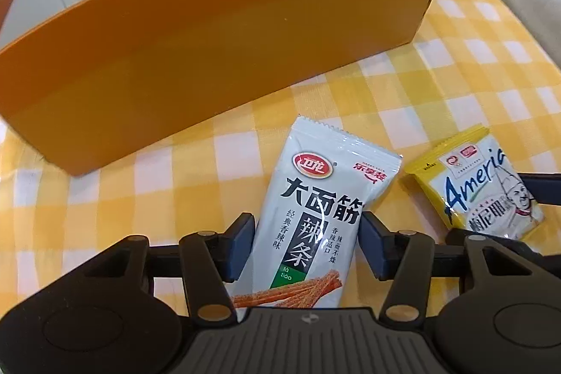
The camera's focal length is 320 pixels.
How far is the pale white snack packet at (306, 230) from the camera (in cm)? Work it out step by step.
True size ~ 4.6 cm
Opposite edges: (261, 211), (353, 250)
Apparent size = sqrt((353 - 261)**2 + (250 - 211)**2) = 100 px
Distance from the camera = focal length * true size / apparent size = 320 * 4.6 / 100 = 14.7 cm
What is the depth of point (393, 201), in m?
0.186
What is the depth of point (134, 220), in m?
0.169
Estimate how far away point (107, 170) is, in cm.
18.3
